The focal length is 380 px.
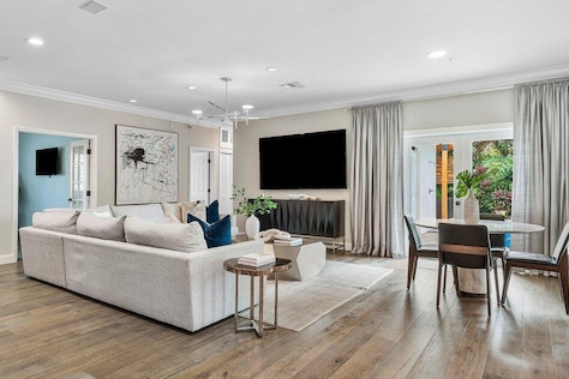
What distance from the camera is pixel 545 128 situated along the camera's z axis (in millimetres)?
5187

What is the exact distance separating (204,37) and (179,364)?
298cm

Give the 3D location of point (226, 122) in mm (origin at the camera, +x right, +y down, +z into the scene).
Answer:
(-782, -877, 4987)

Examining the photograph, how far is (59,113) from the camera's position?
18.8 ft

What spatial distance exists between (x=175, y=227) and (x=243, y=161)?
16.9 feet

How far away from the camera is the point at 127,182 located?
22.2 feet

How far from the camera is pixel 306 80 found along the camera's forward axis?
543cm

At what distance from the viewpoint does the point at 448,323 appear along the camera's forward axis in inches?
131

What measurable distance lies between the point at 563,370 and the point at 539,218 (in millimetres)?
3135

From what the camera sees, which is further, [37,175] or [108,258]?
[37,175]

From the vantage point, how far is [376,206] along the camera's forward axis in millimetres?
6400

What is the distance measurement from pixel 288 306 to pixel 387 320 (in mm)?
872

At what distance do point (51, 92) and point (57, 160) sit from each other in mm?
1709

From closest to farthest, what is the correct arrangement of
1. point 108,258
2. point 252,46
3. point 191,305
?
point 191,305
point 108,258
point 252,46

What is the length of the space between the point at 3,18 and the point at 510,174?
644 centimetres

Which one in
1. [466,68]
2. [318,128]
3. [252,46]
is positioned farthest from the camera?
[318,128]

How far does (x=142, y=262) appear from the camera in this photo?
3061mm

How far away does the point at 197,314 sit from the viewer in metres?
2.86

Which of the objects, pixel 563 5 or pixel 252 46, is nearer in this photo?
pixel 563 5

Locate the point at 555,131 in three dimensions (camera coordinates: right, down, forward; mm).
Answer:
(3353, -725, 5119)

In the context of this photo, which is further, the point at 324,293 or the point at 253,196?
the point at 253,196

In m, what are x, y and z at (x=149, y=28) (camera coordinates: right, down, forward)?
(-1.27, -1.51, 3.49)

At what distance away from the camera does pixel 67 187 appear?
672 centimetres
